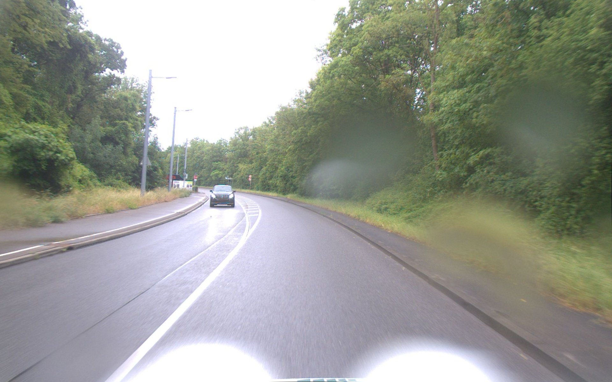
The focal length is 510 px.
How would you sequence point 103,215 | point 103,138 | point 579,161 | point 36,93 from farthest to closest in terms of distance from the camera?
point 103,138 > point 36,93 > point 103,215 > point 579,161

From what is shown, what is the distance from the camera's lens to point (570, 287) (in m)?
6.81

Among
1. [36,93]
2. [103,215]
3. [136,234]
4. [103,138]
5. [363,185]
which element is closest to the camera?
[136,234]

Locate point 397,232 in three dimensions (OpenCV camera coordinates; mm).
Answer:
(2987, 1468, 17850)

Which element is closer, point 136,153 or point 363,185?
point 363,185

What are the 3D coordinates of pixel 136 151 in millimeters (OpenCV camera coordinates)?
(-16959, -3430, 50123)

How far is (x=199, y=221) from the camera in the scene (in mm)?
23901

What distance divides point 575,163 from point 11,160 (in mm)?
19766

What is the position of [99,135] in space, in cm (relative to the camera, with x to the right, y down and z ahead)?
(-1804, -427, 4384)

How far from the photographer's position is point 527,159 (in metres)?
18.5

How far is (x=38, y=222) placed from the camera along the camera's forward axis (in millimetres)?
15882

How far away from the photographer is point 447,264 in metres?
10.1

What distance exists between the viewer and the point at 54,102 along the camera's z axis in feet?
127

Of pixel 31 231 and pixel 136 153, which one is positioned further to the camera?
pixel 136 153

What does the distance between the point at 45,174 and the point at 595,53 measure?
846 inches

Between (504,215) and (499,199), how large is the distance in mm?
1107

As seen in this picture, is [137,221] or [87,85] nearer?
[137,221]

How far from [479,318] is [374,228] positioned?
13.1 metres

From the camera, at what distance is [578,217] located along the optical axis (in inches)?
499

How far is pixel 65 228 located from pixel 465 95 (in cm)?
1488

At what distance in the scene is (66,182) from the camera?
2154 cm

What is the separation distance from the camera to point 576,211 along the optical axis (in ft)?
43.0

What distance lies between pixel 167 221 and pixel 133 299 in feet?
51.5
